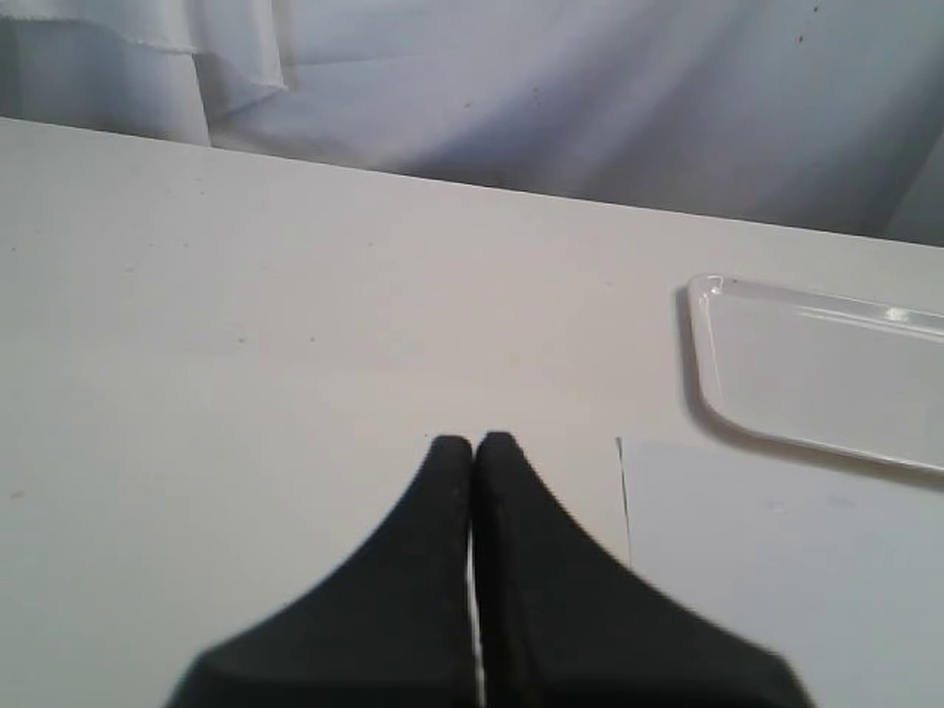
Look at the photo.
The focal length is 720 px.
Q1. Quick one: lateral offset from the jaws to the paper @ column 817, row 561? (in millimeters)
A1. right by 171

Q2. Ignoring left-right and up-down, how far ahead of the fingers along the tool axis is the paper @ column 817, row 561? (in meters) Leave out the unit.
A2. 0.198

